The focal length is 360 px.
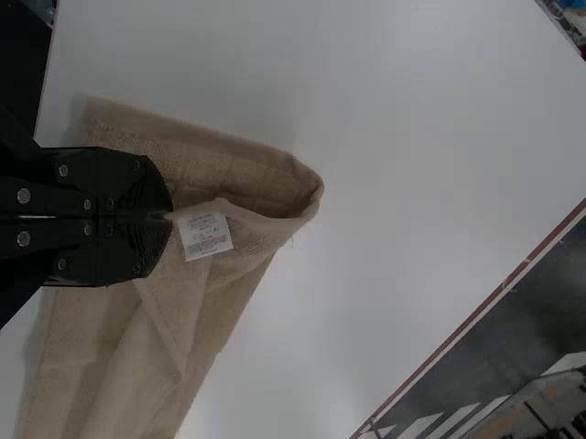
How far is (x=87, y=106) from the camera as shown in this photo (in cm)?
19.4

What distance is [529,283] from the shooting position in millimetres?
2943

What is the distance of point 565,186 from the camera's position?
441 millimetres

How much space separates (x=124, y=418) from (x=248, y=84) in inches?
13.26

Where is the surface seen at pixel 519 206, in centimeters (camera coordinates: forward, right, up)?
(42.9, 27.3, 1.2)

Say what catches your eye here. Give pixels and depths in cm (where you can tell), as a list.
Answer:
- towel [220,175]: 25.3 cm
- label [205,236]

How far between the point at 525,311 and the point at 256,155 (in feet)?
12.88

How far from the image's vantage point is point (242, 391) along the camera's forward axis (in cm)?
45.2

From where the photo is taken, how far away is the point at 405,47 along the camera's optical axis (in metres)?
0.24

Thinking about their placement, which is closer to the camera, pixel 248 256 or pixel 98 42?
pixel 98 42

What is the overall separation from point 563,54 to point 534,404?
7771 mm

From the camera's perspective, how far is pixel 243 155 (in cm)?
24.9

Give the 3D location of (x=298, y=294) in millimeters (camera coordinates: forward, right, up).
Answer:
(369, 7, -80)

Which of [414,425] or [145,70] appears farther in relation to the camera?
[414,425]

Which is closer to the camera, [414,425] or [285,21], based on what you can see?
[285,21]

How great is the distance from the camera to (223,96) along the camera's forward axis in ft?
0.72

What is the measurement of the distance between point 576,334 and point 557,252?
2.99 metres

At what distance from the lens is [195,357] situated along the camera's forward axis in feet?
1.16
